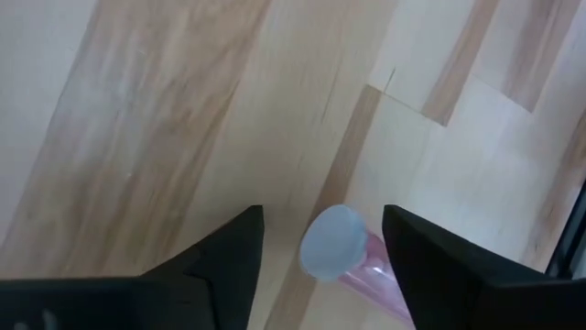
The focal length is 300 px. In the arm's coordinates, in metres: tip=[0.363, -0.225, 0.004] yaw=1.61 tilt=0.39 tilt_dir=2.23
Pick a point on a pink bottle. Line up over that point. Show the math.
Pink bottle: at (352, 266)
Going straight down, the gripper lands at: (315, 213)
Offset right in the picture ≈ 0.014 m
Offset up in the picture ≈ -0.022 m
Picture right, in the arm's axes = (cos(yaw), sin(yaw)) = (cos(1.61), sin(1.61)) = (-0.039, 0.999)
Picture up, in the arm's axes = (-sin(yaw), cos(yaw)) = (-0.999, -0.039)
Move = offset right × picture right + offset up × picture up = 0.014 × (-0.039, 0.999) + (-0.022) × (-0.999, -0.039) = (0.021, 0.015) m
Goal = tip + move = (0.363, -0.225) + (0.021, 0.015) = (0.384, -0.210) m
Distance to move = √(0.021² + 0.015²) = 0.026 m
Lined up before the move (within 0.02 m)? 0.026 ≥ 0.02, so no
